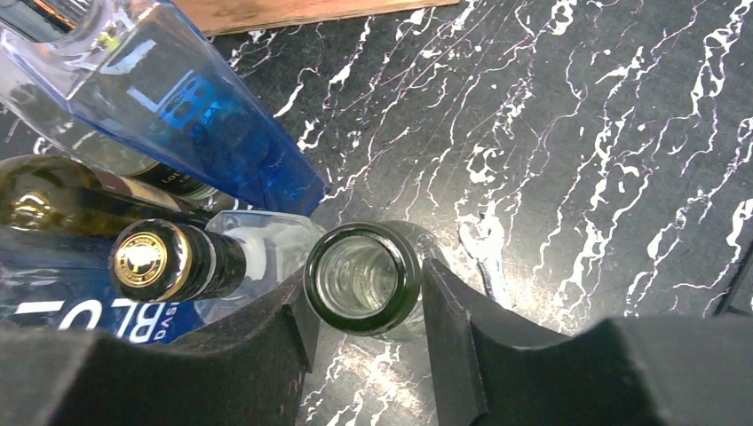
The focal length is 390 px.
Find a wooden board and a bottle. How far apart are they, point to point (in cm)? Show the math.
Wooden board: at (220, 17), depth ≈ 45.5 cm
Bottle: at (126, 66), depth ≈ 15.0 cm
Difference across the image ≈ 19.9 cm
Depth difference = 45.5 - 15.0 = 30.5 cm
Distance = √(difference across the image² + depth difference²) = √(19.9² + 30.5²) = 36.4 cm
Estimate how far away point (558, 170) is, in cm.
39.5
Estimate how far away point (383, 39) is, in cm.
44.1
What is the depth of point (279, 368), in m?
0.08
